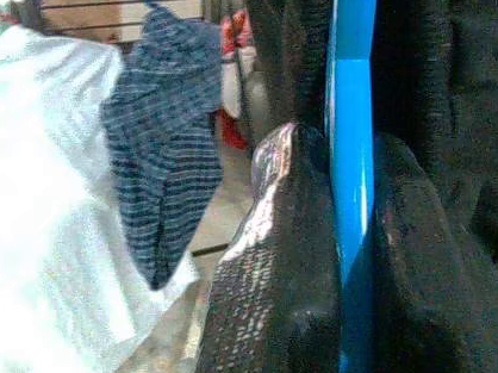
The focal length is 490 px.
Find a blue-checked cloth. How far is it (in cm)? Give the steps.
Pixel: (163, 99)
Edge pixels: (160, 8), (163, 285)
Size in pixels = sqrt((163 - 160)**2 + (285 - 8)**2) = 277 px
Real size ~ 46.2 cm
Depth = focal length * real size / size in pixels = 490 * 46.2 / 277 = 81.7 cm
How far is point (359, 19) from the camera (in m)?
0.080
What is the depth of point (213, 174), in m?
0.896
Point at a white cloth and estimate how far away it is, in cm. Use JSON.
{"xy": [36, 304], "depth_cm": 69.6}
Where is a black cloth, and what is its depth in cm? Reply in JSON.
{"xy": [484, 54], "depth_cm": 11.2}
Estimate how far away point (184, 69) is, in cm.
77.6
